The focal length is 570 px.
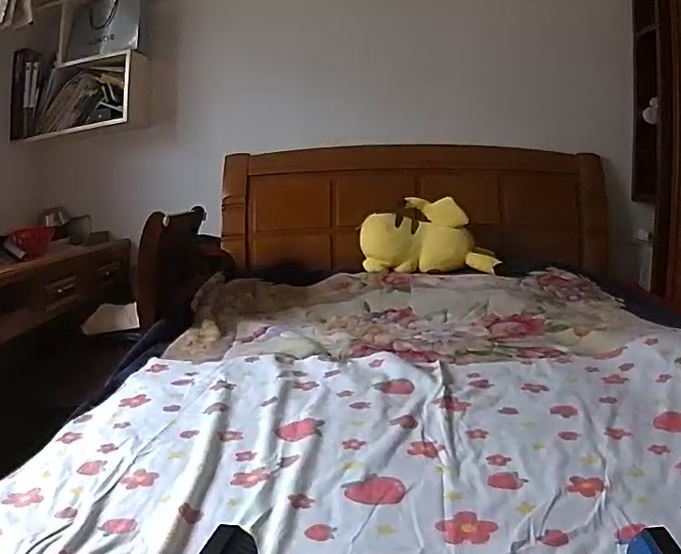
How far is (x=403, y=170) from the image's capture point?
2.203m

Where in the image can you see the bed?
(410, 458)

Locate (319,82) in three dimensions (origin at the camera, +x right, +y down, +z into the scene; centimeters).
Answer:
(-10.3, -77.1, 225.1)

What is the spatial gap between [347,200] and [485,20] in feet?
2.965

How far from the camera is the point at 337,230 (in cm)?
223.4

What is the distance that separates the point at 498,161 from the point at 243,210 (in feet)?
3.245

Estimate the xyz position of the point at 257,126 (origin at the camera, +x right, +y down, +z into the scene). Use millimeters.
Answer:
(-340, -605, 2299)

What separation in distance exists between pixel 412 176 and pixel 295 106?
0.543 m

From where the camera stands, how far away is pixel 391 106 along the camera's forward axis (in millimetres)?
2230

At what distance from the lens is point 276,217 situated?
225.7cm

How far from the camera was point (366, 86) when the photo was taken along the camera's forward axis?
7.321 ft

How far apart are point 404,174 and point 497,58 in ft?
1.971

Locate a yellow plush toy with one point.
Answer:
(424, 239)

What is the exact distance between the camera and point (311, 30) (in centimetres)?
222.1

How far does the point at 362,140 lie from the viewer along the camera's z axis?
225.7cm

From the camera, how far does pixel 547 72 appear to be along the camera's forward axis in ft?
7.016
